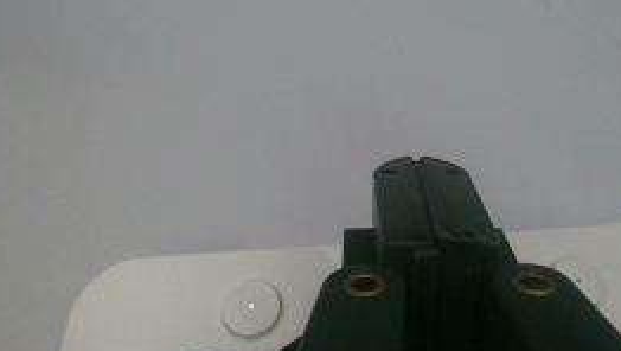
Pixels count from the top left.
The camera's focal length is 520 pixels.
farther from viewpoint the spot at <449, 266> vs the spot at <195, 183> ... spot at <195, 183>
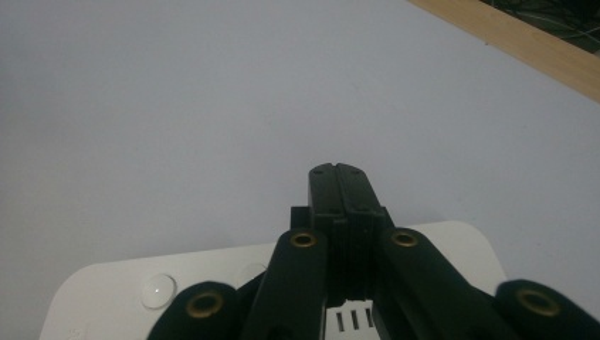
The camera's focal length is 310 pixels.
farther from viewpoint the spot at <292, 98> vs the spot at <404, 220> ... spot at <292, 98>
